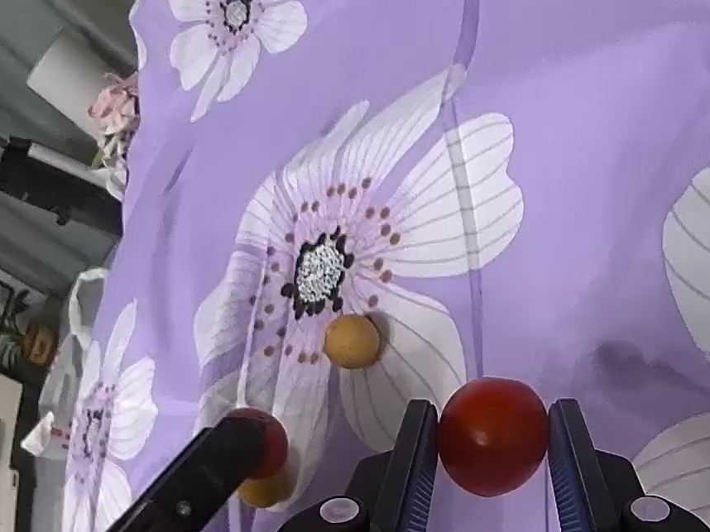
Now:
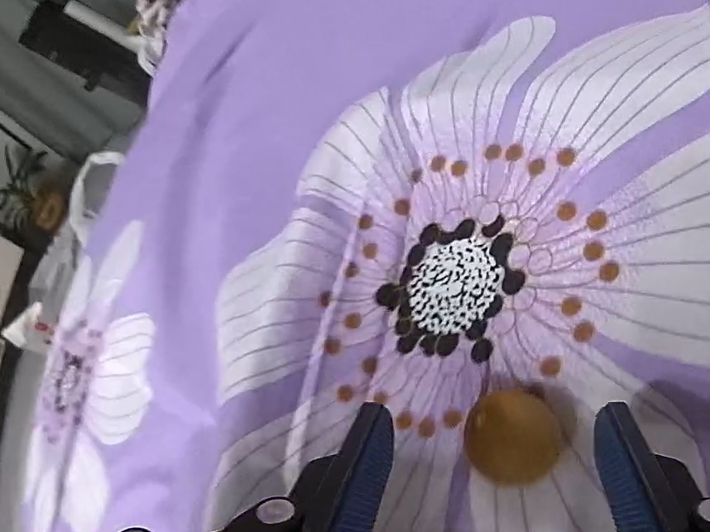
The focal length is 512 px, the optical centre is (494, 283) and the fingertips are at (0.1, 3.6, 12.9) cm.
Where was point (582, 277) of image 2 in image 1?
[382, 246]
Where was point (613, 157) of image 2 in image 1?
[389, 175]
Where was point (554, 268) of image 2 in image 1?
[367, 246]
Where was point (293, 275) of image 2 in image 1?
[232, 289]
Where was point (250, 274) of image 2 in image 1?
[210, 302]
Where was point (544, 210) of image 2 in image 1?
[359, 216]
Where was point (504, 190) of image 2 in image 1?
[338, 211]
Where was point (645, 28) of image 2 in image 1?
[413, 91]
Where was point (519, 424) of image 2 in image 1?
[357, 336]
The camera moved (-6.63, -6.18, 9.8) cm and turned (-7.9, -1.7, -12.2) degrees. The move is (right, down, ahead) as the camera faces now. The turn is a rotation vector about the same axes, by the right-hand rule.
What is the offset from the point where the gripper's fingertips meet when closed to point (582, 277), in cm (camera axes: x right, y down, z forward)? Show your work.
Match in image 1: (382, 246)
Lens distortion: small
Corrected for the turn = (382, 246) rotated by (7.9, 1.7, 12.2) degrees = (413, 153)
Shift in x = 413 - 582 = -169 px
Pixels from centre = 413 - 494 = -81 px
Depth = (focal length * move right - pixels from centre * move ahead) / shift = (512 * (-6.63) - (-81) * 9.8) / (-169) = (-3394.56 - (-793.8)) / (-169) = -2600.76 / (-169) = 15.4 cm
Right of the camera = (x - centre x) * depth / focal length = (582 - 494) * 15.4 / 512 = 2.6 cm
Down from the camera = (y - centre y) * depth / focal length = (277 - 283) * 15.4 / 512 = -0.2 cm
Offset = (right, down, depth) - fingertips = (2.6, -0.2, 15.4) - (0.1, 3.6, 12.9) = (2.5, -3.8, 2.5) cm
Between the fingers? no
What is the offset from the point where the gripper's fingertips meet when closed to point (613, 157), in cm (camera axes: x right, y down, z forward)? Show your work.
Match in image 1: (389, 175)
Lens distortion: small
Corrected for the turn = (389, 175) rotated by (7.9, 1.7, 12.2) degrees = (434, 81)
Shift in x = 434 - 613 = -179 px
Pixels from centre = 434 - 494 = -60 px
Depth = (focal length * move right - pixels from centre * move ahead) / shift = (512 * (-6.63) - (-60) * 9.8) / (-179) = (-3394.56 - (-588)) / (-179) = -2806.56 / (-179) = 15.7 cm
Right of the camera ≈ 3.8 cm
Down from the camera ≈ -4.0 cm
Offset = (right, down, depth) - fingertips = (3.8, -4.0, 15.7) - (0.1, 3.6, 12.9) = (3.7, -7.6, 2.8) cm
Between the fingers? no
